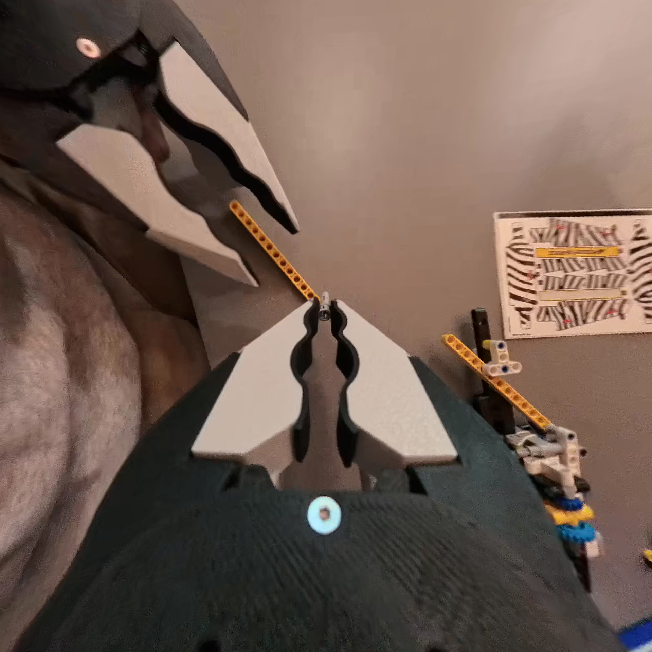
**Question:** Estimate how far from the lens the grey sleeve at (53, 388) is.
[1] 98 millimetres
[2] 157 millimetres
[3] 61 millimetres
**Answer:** 2

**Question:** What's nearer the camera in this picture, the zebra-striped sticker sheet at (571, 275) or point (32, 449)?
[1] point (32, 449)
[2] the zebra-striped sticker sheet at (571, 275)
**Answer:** 1

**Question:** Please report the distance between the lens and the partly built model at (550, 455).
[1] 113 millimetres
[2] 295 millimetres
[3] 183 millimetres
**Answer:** 3

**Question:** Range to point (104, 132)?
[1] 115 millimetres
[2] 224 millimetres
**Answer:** 1

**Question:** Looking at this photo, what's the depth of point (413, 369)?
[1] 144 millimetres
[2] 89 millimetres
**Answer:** 2

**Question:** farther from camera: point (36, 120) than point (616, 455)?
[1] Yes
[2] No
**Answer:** 2

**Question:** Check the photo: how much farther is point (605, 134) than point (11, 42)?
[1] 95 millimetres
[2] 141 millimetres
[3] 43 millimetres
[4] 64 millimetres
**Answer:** 2

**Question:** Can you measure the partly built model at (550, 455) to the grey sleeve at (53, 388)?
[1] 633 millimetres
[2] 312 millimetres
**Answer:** 2

